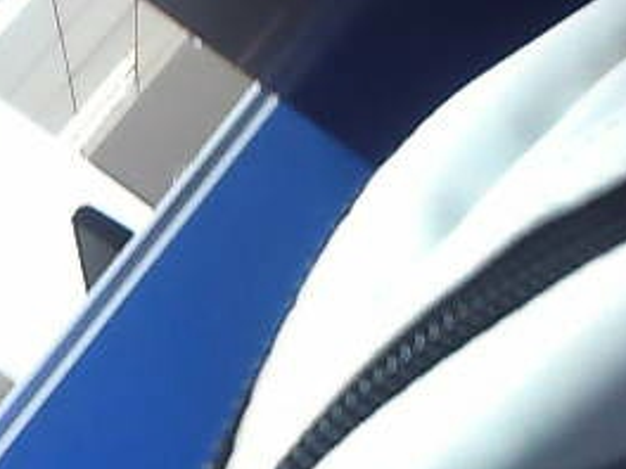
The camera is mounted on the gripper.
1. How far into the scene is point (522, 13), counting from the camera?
348 mm
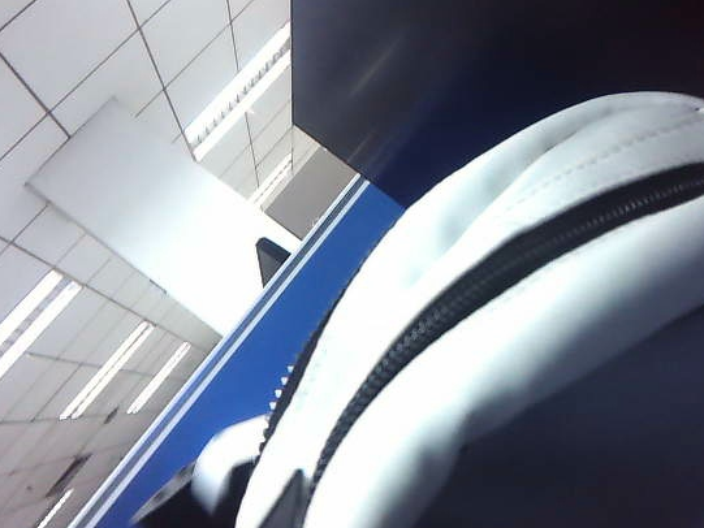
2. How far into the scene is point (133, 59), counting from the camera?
2485 mm
